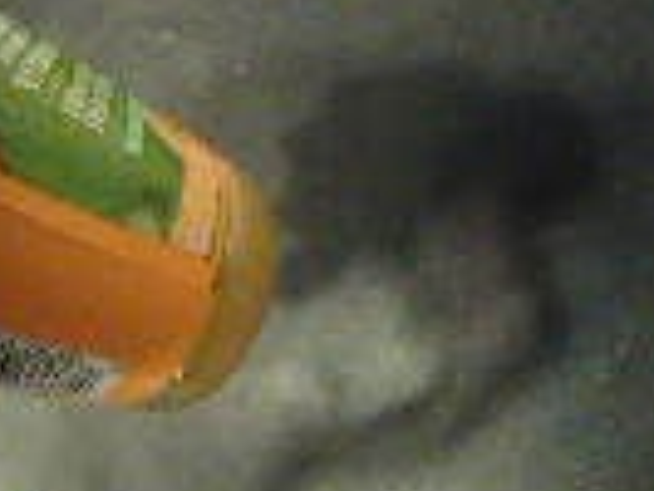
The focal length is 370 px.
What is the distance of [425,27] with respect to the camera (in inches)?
9.72

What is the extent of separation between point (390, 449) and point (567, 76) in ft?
0.914

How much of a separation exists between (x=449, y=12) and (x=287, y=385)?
11.39 inches

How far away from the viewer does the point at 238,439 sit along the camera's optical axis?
0.739 ft

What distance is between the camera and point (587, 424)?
193mm

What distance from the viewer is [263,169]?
250 mm

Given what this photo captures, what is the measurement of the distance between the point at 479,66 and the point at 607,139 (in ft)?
0.343

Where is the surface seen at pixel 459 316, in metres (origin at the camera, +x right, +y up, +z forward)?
(0.079, -0.043, 0.217)

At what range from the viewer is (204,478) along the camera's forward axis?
0.736ft

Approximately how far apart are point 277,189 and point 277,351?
105 millimetres

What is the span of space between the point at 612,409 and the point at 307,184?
0.812 ft

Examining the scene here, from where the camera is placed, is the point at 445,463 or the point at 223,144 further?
the point at 223,144

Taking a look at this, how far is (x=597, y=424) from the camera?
19.1 cm

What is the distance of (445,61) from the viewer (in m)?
0.241

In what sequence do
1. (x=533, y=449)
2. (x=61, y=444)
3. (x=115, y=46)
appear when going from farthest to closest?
1. (x=115, y=46)
2. (x=61, y=444)
3. (x=533, y=449)

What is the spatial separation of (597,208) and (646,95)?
0.108 metres

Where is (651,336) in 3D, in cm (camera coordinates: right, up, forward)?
(20.9, -6.4, 19.2)

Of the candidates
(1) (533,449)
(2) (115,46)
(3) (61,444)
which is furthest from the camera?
(2) (115,46)

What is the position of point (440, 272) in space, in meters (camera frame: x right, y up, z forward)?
(0.068, -0.017, 0.222)

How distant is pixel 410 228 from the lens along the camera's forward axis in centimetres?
22.9

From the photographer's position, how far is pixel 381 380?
8.60 inches

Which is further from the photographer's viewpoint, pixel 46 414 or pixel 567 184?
pixel 46 414

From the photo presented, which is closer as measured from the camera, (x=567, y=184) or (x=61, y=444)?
(x=567, y=184)
